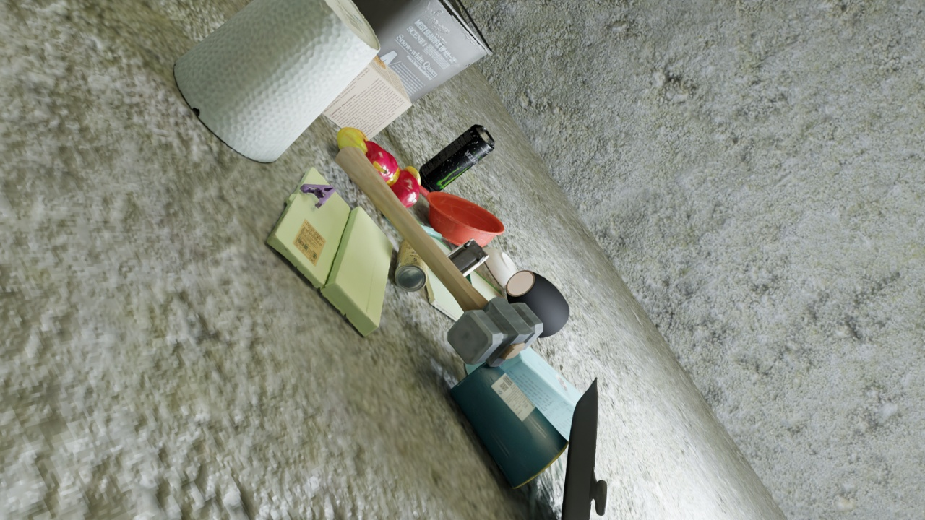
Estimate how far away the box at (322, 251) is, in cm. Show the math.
Edges: (286, 199), (384, 295)
Real span ~ 14.2 cm
Span in pixels = sqrt((384 - 286)**2 + (295 - 199)**2) = 137 px
Focal length ~ 660 px
Distance from the camera = focal length * real span / span in pixels = 660 * 14.2 / 137 = 68.4 cm
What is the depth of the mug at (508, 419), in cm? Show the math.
Edges: (465, 376), (544, 469)
Real span ~ 13.0 cm
Span in pixels = sqrt((544 - 465)**2 + (469 - 376)**2) = 122 px
Distance from the camera = focal length * real span / span in pixels = 660 * 13.0 / 122 = 70.3 cm
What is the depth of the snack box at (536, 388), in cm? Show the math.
Edges: (500, 365), (568, 439)
Real span ~ 12.5 cm
Span in pixels = sqrt((568 - 500)**2 + (439 - 365)**2) = 100 px
Distance from the camera = focal length * real span / span in pixels = 660 * 12.5 / 100 = 82.5 cm
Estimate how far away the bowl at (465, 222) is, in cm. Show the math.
Edges: (425, 195), (503, 232)
Real span ~ 13.3 cm
Span in pixels = sqrt((503 - 425)**2 + (232 - 195)**2) = 86 px
Distance from the camera = focal length * real span / span in pixels = 660 * 13.3 / 86 = 102.1 cm
